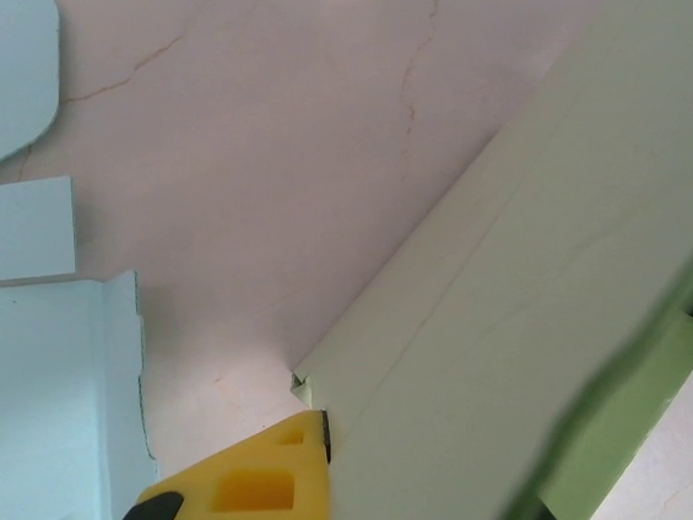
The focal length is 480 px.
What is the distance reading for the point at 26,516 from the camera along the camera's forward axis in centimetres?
16.8

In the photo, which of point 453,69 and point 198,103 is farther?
point 453,69

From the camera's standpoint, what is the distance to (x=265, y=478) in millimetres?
72

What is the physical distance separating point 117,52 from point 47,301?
0.11 metres

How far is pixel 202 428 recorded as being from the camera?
184 millimetres

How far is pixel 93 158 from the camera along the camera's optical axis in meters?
0.19

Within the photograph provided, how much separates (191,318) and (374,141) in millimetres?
109

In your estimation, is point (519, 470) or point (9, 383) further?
point (9, 383)

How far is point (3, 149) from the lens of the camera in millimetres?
184

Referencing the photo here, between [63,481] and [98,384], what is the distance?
0.118 ft

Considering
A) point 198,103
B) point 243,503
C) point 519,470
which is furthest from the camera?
point 198,103

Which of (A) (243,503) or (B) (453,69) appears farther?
(B) (453,69)

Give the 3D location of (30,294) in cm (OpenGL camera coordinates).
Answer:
(-12.2, -1.3, -18.0)

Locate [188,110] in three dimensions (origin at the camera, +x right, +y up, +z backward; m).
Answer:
(-0.068, 0.064, -0.203)

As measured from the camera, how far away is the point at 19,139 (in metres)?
0.18

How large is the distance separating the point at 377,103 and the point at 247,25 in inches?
2.68

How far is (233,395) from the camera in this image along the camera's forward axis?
0.616ft

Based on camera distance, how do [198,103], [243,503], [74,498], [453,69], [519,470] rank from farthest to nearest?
[453,69] > [198,103] > [74,498] > [243,503] > [519,470]

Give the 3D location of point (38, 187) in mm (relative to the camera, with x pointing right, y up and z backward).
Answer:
(-114, 27, -172)

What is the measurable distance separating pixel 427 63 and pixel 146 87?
5.00 inches

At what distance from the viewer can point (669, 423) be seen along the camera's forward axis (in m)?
0.22

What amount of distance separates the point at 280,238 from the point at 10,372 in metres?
0.11

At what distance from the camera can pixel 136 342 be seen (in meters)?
0.17
